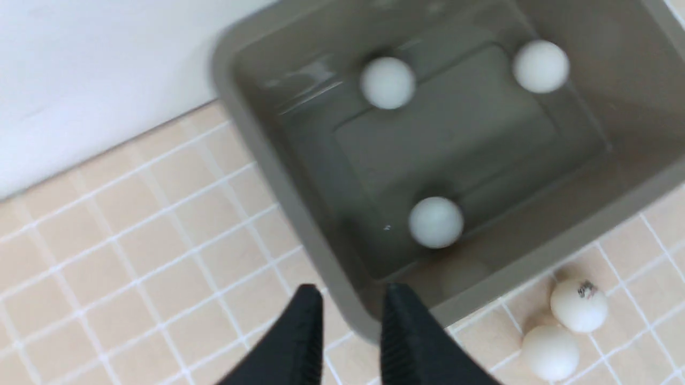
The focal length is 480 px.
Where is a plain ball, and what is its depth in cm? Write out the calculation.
Pixel: (579, 303)
Opposite edges: (563, 325), (595, 286)
Apparent size = √((595 - 563)² + (325 - 286)²) = 50 px
True size ≈ 3.8 cm
Depth = focal length · true size / apparent size = 480 · 3.8 / 50 = 36.5 cm
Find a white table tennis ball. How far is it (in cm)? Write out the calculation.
Pixel: (541, 60)
Opposite edges: (522, 48), (560, 86)
Apparent size = √((560 - 522)² + (86 - 48)²) = 54 px
True size ≈ 4.5 cm
Depth = focal length · true size / apparent size = 480 · 4.5 / 54 = 40.0 cm
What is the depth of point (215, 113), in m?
0.40
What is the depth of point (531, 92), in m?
0.42
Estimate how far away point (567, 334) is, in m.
0.36
